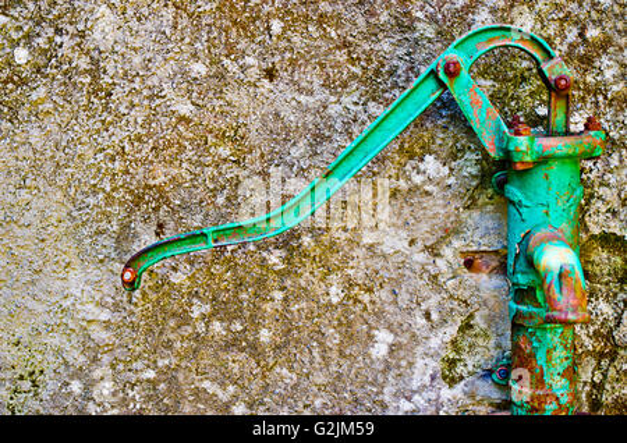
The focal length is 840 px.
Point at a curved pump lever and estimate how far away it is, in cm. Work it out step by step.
Pixel: (393, 126)
Edges: (121, 276), (564, 67)
Span in the image = √((564 − 121)² + (276 − 67)²) = 490 px
True span ≈ 69.2 cm
Depth = focal length × true span / span in the image = 840 × 69.2 / 490 = 118.6 cm
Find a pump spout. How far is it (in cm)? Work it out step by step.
Pixel: (559, 276)
Edges: (542, 227), (574, 322)
Span in the image = √((574 − 542)² + (322 − 227)²) = 100 px
True span ≈ 13.3 cm
Depth = focal length × true span / span in the image = 840 × 13.3 / 100 = 111.7 cm
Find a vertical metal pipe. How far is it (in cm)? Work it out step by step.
Pixel: (530, 287)
Edges: (541, 162), (541, 413)
Span in the image = 413 − 162 = 251 px
True span ≈ 35.3 cm
Depth = focal length × true span / span in the image = 840 × 35.3 / 251 = 118.1 cm
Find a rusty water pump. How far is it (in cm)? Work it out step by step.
Pixel: (527, 209)
Edges: (146, 247), (577, 243)
Span in the image = √((577 − 146)² + (247 − 243)²) = 431 px
True span ≈ 60.6 cm
Depth = focal length × true span / span in the image = 840 × 60.6 / 431 = 118.1 cm
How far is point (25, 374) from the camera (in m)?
1.31
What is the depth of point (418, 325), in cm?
130.0
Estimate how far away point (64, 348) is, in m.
1.31
